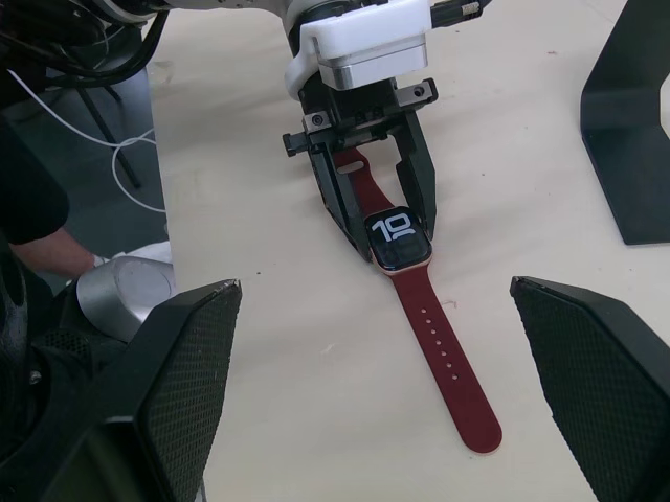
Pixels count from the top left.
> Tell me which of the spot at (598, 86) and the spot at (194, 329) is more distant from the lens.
The spot at (598, 86).
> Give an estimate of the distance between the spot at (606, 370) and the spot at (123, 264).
Approximately 42.0 cm.
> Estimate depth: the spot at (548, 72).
Approximately 31.2 cm.
